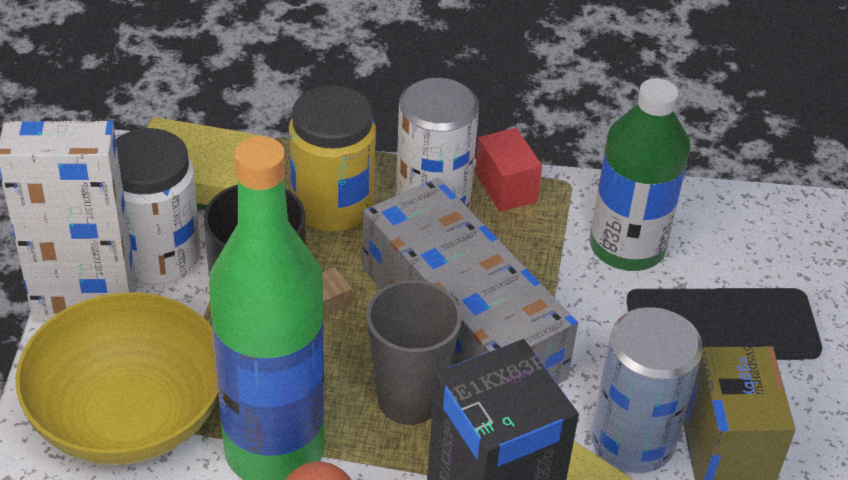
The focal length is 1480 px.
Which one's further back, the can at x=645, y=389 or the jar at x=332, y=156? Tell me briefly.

The jar, by depth.

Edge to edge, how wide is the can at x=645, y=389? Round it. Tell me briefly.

Something like 6 cm.

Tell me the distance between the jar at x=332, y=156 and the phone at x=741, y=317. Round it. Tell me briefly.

About 36 cm apart.

